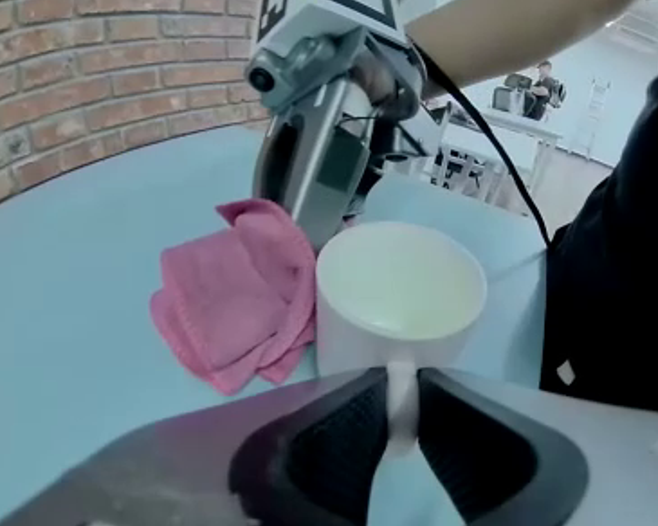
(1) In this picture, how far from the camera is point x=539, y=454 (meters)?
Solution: 0.044
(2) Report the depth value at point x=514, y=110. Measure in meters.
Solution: 1.775
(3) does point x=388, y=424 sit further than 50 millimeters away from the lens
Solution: Yes
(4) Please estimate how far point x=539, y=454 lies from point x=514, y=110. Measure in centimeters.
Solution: 268.6
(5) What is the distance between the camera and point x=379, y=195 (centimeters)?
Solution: 39.2
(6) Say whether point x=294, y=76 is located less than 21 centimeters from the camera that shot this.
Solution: Yes
